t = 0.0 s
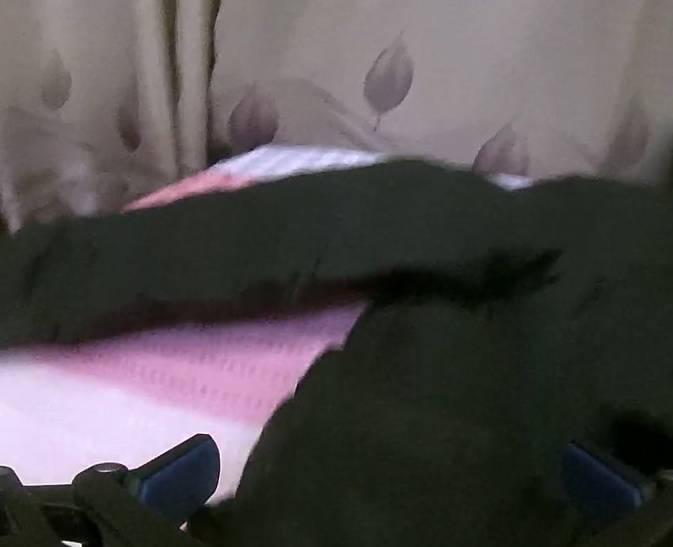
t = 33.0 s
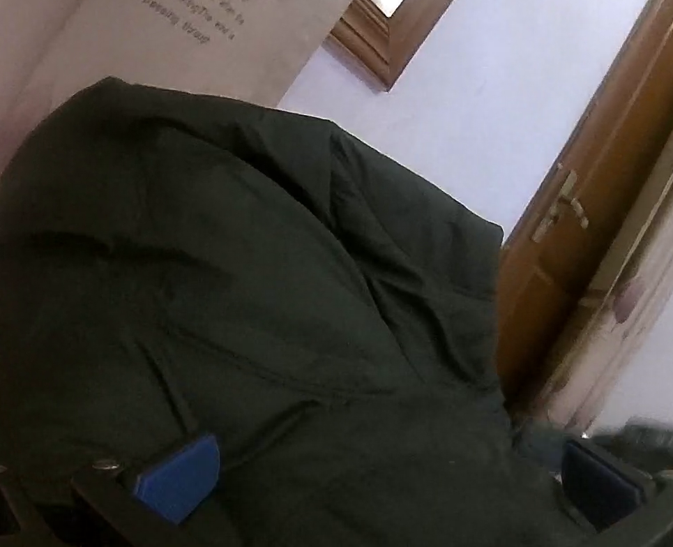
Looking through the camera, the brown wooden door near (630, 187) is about one hundred twenty-five centimetres away.
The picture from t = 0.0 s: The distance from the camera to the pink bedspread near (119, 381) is twenty-three centimetres.
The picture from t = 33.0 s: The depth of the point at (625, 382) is one hundred forty-eight centimetres.
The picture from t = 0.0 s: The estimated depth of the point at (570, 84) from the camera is forty-eight centimetres.
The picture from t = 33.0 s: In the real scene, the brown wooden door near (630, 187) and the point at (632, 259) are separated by twenty centimetres, point to point.
